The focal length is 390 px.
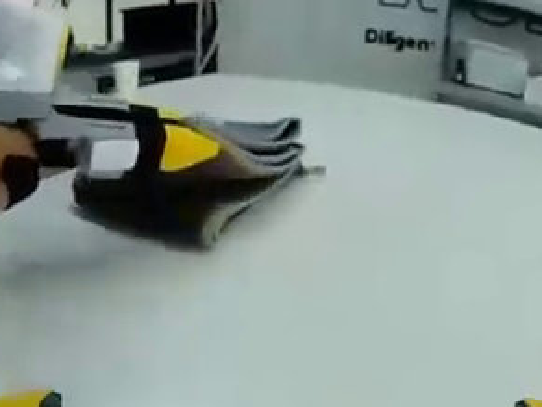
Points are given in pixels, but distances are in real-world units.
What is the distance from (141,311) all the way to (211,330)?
0.160 ft

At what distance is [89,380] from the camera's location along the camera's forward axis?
176mm

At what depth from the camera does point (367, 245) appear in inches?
12.19

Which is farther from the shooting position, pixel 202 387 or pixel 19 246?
pixel 19 246

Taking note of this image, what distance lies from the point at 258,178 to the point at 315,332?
0.550 ft

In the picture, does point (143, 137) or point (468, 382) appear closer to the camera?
point (468, 382)

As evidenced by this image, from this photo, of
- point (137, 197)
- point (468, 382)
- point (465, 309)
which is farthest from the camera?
point (137, 197)

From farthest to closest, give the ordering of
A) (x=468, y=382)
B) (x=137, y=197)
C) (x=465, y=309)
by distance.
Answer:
(x=137, y=197), (x=465, y=309), (x=468, y=382)

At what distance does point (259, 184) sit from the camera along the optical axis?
0.350 metres

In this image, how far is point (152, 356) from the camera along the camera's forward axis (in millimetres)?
197

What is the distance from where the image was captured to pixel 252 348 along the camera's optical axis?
20.7 cm

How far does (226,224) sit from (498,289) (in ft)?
0.755

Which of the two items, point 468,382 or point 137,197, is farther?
point 137,197

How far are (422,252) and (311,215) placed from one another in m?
0.107

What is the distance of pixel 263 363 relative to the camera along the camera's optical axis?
0.197 meters

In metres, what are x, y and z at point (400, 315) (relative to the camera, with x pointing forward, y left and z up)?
(0.231, -0.082, -0.070)

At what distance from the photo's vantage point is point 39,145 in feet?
0.692

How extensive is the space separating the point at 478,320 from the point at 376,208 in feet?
0.559

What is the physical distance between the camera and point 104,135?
22.4 centimetres

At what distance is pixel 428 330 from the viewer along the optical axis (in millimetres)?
218

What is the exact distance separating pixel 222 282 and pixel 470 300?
175mm

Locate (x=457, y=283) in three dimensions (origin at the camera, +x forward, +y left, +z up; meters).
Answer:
(0.260, -0.137, -0.058)

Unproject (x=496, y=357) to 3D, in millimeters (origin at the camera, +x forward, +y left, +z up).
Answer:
(191, -134, -90)
